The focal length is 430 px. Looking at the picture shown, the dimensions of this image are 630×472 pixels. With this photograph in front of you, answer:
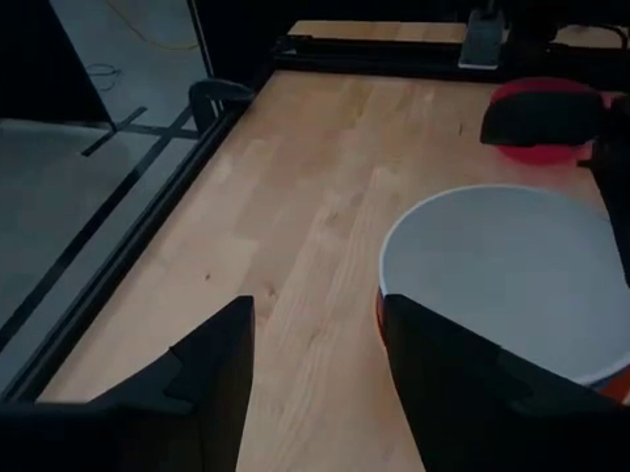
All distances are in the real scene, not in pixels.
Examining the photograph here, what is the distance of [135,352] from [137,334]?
0.058 ft

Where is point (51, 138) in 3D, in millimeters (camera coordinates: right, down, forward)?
(-1372, -510, 2093)

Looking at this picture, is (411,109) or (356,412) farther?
(411,109)

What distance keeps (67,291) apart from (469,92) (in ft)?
4.71

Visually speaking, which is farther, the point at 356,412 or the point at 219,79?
the point at 219,79

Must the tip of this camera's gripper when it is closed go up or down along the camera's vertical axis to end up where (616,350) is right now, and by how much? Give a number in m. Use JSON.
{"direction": "down", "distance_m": 0.042}

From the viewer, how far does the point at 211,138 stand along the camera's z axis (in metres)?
0.56

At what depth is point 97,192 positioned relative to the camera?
178.3 centimetres

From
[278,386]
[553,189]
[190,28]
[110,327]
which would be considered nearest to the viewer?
[278,386]

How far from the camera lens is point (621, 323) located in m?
0.25

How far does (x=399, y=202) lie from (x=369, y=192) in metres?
0.04

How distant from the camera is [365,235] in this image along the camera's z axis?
448 mm

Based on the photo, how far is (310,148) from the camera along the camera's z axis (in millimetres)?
547

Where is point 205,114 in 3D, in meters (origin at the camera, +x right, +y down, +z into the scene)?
(-0.163, -0.179, 0.616)

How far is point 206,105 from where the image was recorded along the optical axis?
0.61 m

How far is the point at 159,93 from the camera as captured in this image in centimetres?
226.7

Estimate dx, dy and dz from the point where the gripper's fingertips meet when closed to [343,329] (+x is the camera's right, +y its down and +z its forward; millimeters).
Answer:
(24, 63, 268)

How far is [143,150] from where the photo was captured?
1.95 m

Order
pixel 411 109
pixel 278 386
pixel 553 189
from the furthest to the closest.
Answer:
pixel 411 109
pixel 553 189
pixel 278 386

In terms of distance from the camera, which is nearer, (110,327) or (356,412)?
(356,412)

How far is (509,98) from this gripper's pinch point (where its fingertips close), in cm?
18.8

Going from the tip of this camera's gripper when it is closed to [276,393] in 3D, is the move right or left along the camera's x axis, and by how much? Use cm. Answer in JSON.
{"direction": "left", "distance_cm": 3.2}

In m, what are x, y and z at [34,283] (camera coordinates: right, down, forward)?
(-1.036, 0.177, 1.474)

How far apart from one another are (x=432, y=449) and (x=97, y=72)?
2971mm

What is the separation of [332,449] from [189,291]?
0.20 meters

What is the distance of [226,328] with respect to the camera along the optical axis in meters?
0.08

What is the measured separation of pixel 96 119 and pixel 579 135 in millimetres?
2232
